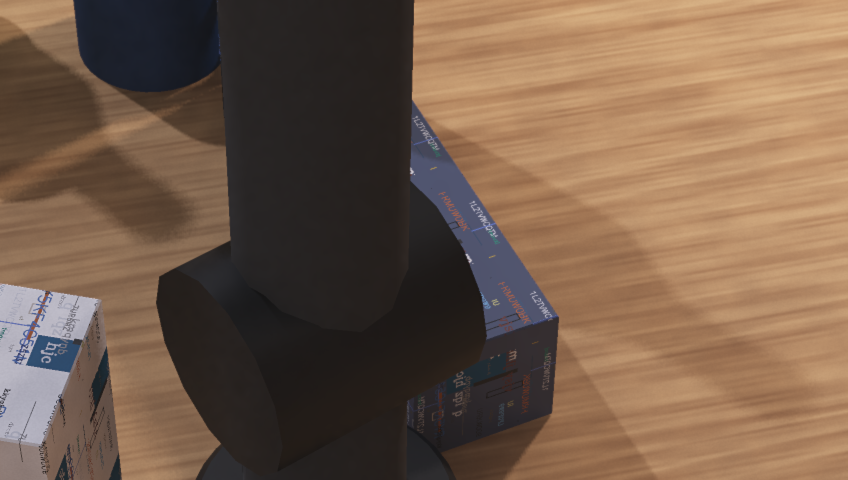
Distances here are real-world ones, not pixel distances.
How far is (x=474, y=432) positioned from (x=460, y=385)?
3.8 cm

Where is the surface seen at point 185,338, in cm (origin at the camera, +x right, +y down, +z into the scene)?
(-9.6, 4.0, 104.0)

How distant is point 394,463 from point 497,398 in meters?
0.115

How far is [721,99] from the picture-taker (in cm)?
136.8

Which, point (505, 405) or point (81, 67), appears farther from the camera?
point (81, 67)

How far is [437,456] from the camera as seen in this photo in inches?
45.35

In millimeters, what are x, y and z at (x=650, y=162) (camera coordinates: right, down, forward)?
(117, -40, 1334)

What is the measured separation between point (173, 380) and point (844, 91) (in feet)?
1.311

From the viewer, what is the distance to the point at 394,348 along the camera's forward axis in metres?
1.014

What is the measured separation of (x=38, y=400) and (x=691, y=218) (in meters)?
0.469

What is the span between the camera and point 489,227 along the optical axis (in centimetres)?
120.4

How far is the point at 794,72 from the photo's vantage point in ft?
4.540

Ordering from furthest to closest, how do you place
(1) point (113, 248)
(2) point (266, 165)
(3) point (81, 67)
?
(3) point (81, 67) > (1) point (113, 248) > (2) point (266, 165)

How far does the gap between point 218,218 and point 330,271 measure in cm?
33.5

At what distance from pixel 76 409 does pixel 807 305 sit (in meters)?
0.444

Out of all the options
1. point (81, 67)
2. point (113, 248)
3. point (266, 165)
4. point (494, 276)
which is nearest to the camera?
point (266, 165)

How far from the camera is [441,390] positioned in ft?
3.823

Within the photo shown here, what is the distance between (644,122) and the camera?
4.446 ft

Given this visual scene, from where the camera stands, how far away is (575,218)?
1305 millimetres

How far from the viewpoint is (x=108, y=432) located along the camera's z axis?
3.311 feet

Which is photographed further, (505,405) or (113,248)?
(113,248)

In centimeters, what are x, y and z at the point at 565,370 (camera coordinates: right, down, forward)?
(6.7, 6.2, 123.5)
